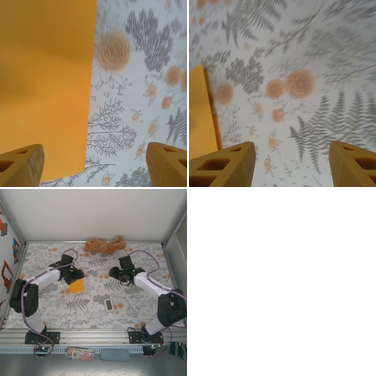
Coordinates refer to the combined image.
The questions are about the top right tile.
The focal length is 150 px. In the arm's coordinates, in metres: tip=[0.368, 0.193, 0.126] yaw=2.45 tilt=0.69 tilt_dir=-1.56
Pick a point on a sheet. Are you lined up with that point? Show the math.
Sheet: at (199, 113)
Where the gripper would land if lowered straight down: (333, 124)
Error right in the image ≈ -0.256 m
Error up in the image ≈ 0.005 m
Image right, in the arm's axes = (cos(yaw), sin(yaw)) = (cos(2.45), sin(2.45)) = (-0.770, 0.638)
Image up, in the arm's axes = (-sin(yaw), cos(yaw)) = (-0.638, -0.770)
Move = error right × image right + error up × image up = -0.256 × (-0.770, 0.638) + 0.005 × (-0.638, -0.770) = (0.194, -0.167) m
Goal = tip + move = (0.368, 0.193) + (0.194, -0.167) = (0.562, 0.026) m
Length of the move = √(0.194² + (-0.167)²) = 0.256 m
Lined up (within 0.02 m)? 0.256 ≥ 0.02, so no
